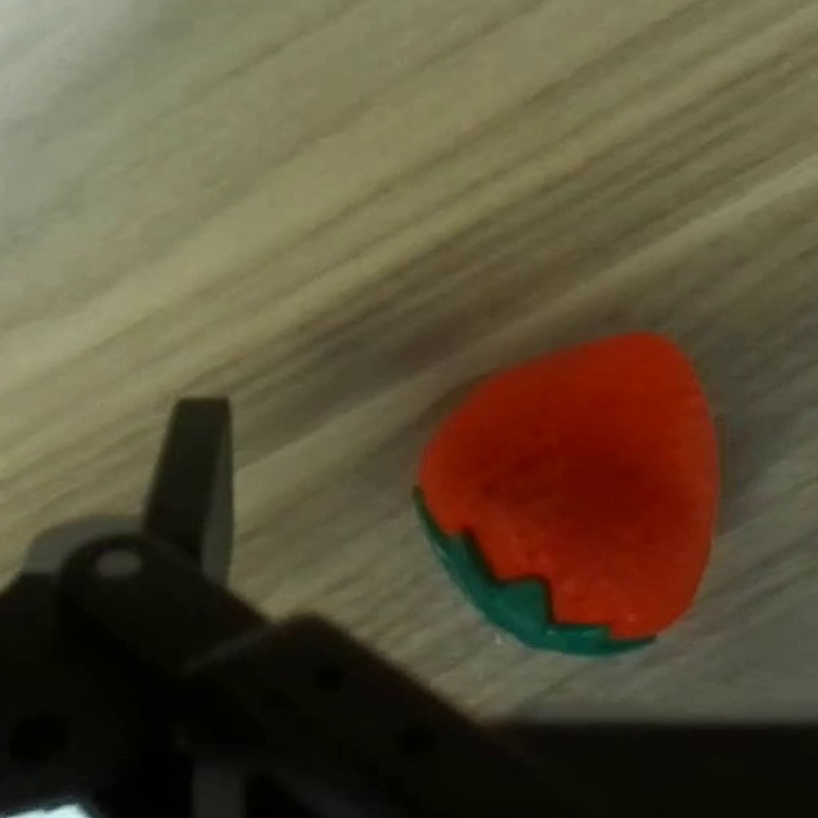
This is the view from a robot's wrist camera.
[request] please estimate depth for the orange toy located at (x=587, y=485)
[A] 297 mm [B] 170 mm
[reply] B
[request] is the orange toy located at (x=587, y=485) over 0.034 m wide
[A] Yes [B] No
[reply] A
